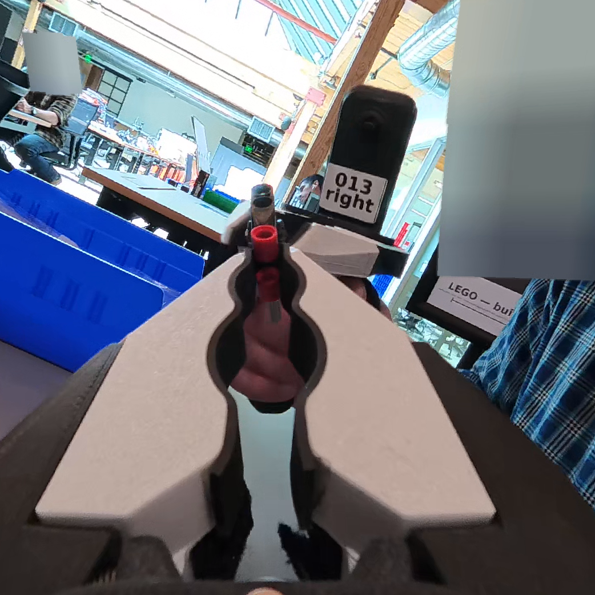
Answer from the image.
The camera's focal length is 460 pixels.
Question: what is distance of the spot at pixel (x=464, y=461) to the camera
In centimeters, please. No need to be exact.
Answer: The camera is 7 centimeters from the spot at pixel (x=464, y=461).

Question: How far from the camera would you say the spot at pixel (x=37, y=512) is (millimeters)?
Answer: I'd say 61 millimeters.

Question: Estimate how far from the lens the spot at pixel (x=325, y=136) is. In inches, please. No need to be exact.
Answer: 161 inches from the camera.

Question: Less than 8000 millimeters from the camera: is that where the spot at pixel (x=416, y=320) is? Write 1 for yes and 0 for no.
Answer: 1

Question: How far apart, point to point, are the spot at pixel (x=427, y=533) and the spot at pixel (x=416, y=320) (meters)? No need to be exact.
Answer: It's about 3.67 meters.

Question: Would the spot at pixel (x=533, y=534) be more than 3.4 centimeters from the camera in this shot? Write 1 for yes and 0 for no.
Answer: 1

